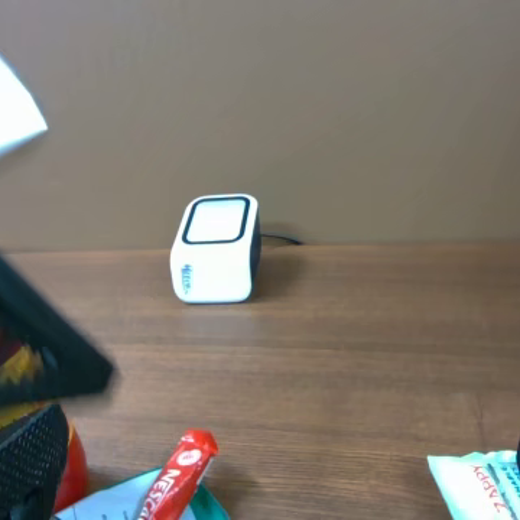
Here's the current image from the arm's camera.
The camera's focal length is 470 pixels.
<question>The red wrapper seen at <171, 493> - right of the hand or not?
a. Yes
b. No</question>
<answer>b</answer>
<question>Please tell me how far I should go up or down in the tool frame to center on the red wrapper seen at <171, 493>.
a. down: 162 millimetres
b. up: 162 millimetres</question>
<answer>a</answer>
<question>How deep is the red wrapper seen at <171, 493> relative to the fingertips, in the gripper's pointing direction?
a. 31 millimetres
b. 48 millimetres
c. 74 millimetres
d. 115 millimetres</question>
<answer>d</answer>
